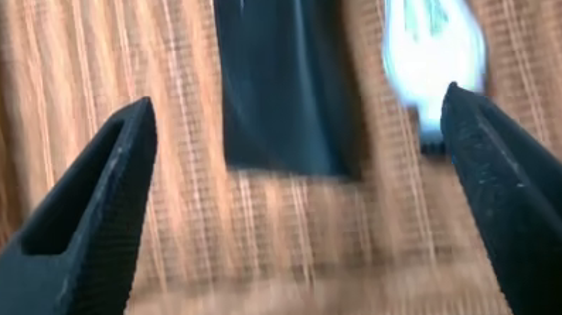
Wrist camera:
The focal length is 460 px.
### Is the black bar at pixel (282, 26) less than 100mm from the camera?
No

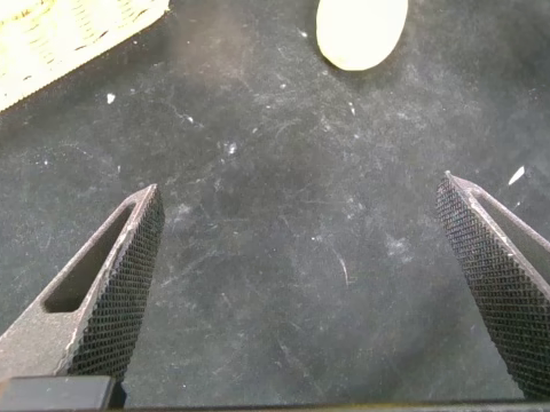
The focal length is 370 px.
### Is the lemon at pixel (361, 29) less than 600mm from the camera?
Yes

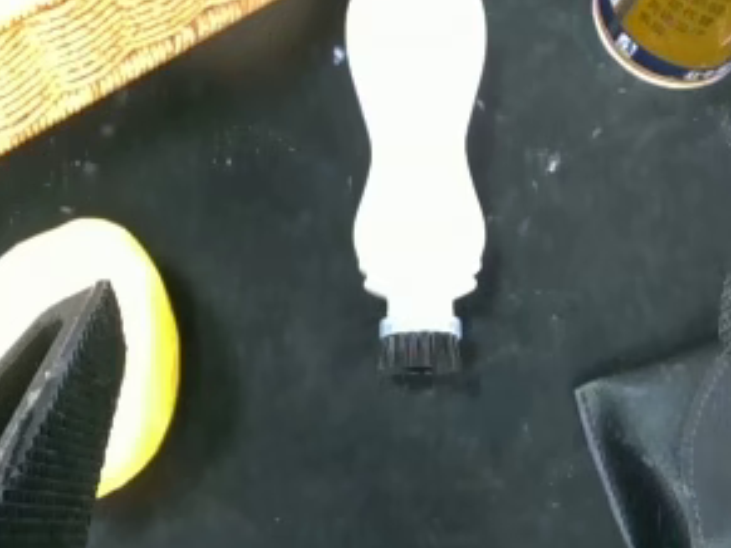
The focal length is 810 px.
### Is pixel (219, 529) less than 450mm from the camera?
Yes

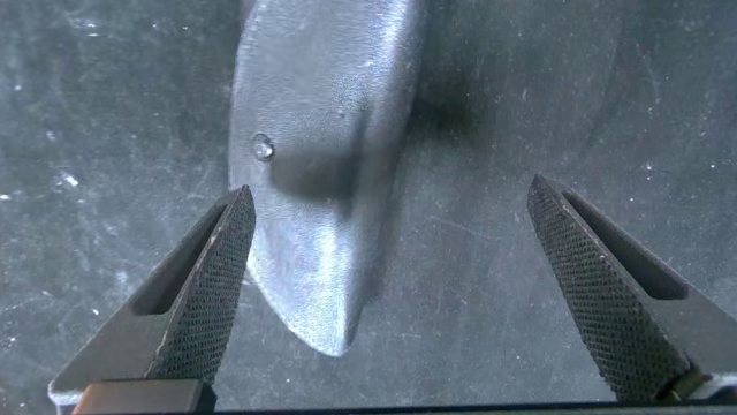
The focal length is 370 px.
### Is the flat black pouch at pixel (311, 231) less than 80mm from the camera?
No

